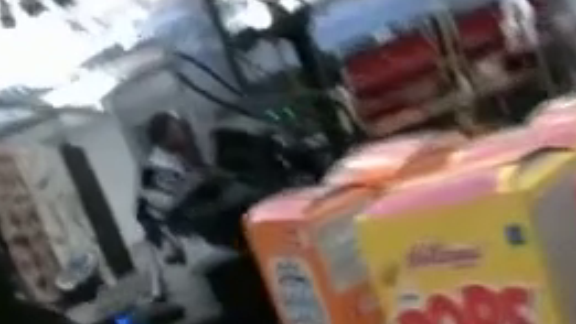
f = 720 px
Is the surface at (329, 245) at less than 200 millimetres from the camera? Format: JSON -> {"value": false}
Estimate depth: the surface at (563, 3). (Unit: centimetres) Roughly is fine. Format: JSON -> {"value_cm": 291}
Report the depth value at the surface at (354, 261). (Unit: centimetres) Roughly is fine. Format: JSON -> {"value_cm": 35}
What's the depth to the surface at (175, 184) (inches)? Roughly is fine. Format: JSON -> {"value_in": 24}
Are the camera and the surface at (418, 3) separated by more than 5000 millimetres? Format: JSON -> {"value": false}
